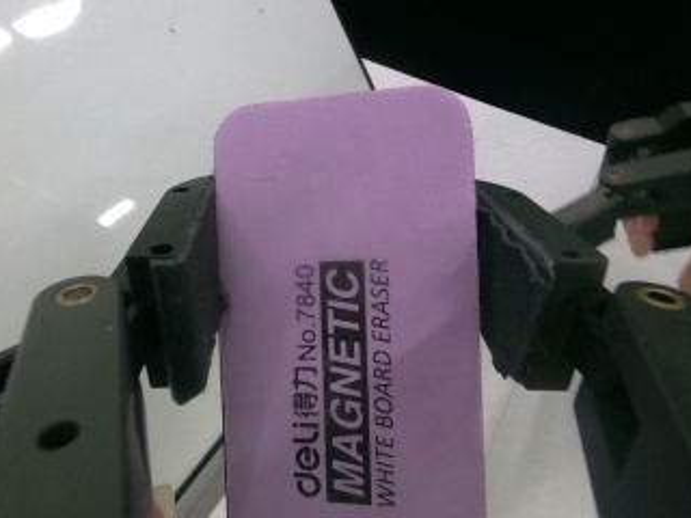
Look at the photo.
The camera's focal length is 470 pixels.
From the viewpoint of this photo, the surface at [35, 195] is 13.7 centimeters away.
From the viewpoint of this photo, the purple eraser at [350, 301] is 9.9 centimeters away.
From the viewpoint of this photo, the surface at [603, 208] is 16.4 centimeters away.
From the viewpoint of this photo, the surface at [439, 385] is 9.8 centimeters away.
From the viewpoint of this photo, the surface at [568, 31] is 105.8 centimeters away.
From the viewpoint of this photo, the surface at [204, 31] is 19.0 centimeters away.
